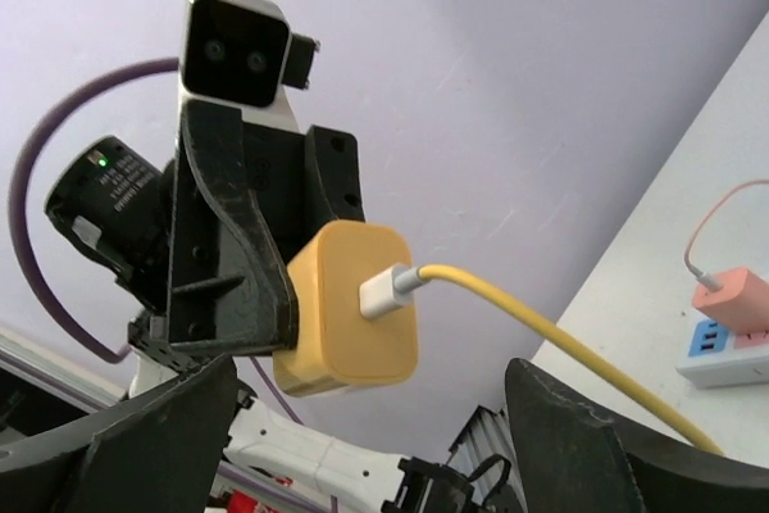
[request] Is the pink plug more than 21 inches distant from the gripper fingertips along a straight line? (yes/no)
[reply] no
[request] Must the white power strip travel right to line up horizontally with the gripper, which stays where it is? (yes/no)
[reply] no
